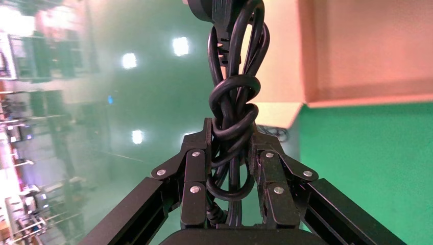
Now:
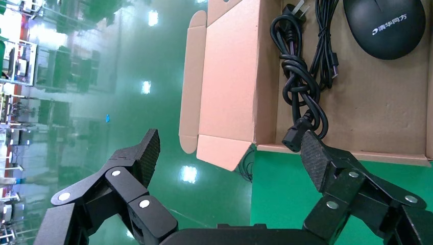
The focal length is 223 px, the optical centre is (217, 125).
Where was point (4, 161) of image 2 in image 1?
[11, 158]
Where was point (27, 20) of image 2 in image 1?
out of view
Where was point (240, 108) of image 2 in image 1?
[285, 75]
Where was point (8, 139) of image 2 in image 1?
[8, 137]
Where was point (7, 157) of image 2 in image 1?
[13, 154]
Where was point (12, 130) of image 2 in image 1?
[10, 127]
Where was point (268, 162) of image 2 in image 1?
[312, 116]
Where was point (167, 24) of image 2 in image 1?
out of view
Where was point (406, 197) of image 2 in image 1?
on the gripper
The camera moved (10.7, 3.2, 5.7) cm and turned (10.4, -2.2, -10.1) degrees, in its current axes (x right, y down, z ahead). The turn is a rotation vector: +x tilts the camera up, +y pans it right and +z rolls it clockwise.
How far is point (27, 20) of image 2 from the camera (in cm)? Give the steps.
Same point in image 1: out of view, so can't triangulate
Estimated depth ≈ 346.7 cm
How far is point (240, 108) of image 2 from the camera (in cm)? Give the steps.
Same point in image 1: (285, 75)
Lens distortion: small
Without the rotation = (285, 75) rotated by (-10.4, 2.2, 10.1) degrees = (297, 129)
Disparity in x = 297 - 240 = 57 px
Pixels from centre = 297 - 217 = 80 px
Depth = (focal length · move right - pixels from centre · move ahead) / disparity = (223 · 10.7 - 80 · 5.7) / 57 = (2386.1 - 456) / 57 = 1930.1 / 57 = 33.9 cm
